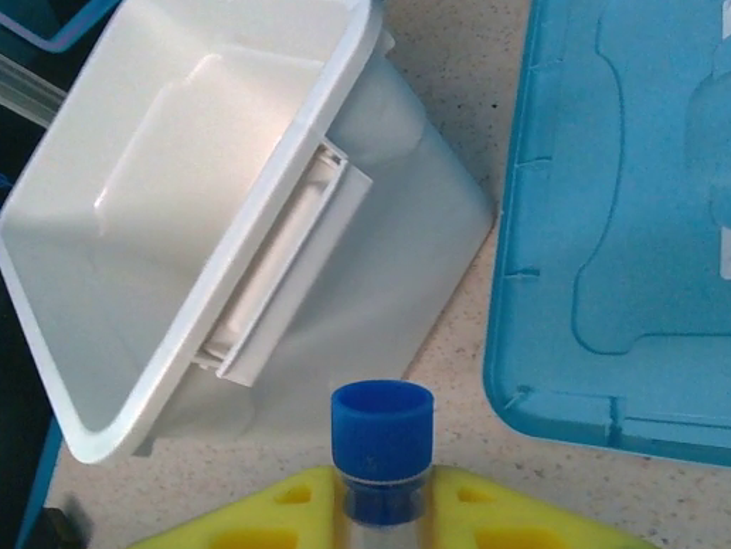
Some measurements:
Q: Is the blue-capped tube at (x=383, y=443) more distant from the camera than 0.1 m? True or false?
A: false
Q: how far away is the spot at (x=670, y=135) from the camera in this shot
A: 0.295 m
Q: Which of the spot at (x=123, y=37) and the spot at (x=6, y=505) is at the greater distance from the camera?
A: the spot at (x=6, y=505)
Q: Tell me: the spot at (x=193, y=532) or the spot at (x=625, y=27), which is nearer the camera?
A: the spot at (x=193, y=532)
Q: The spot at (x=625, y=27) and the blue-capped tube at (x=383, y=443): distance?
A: 0.353 m
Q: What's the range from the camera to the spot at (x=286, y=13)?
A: 0.283 m
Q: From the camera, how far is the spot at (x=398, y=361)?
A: 0.336 m
